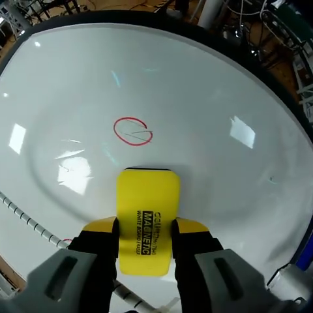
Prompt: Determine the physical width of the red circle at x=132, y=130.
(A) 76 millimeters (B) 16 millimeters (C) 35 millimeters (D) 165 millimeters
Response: C

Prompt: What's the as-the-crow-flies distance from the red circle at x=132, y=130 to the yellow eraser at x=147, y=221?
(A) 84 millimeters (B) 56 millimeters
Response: A

